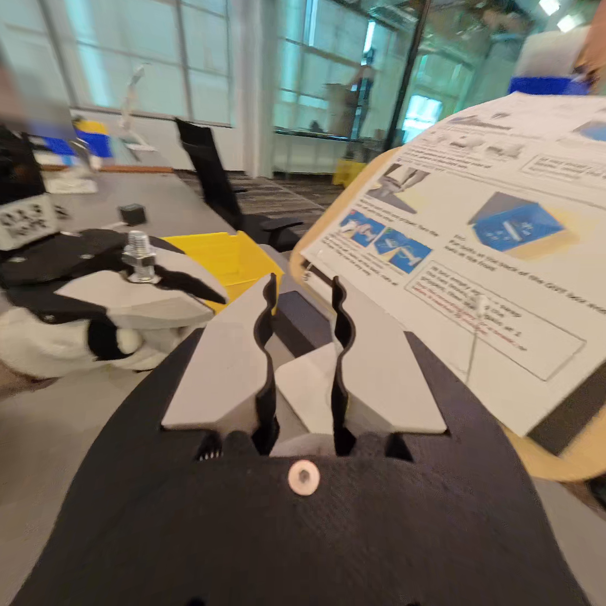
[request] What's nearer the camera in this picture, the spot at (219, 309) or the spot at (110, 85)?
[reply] the spot at (219, 309)
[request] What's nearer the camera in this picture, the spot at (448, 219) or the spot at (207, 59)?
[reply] the spot at (448, 219)
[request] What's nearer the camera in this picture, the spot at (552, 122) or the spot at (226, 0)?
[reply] the spot at (552, 122)
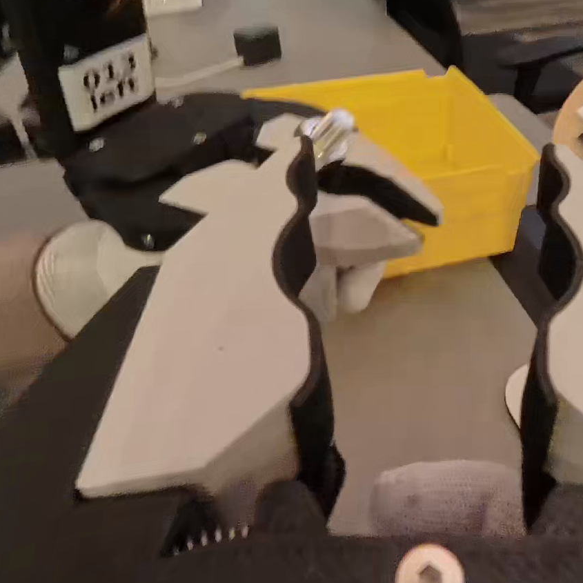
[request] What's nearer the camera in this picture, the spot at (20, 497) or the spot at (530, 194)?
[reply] the spot at (20, 497)
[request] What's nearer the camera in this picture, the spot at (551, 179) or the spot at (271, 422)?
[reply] the spot at (271, 422)
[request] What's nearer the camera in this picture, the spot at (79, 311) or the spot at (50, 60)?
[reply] the spot at (50, 60)
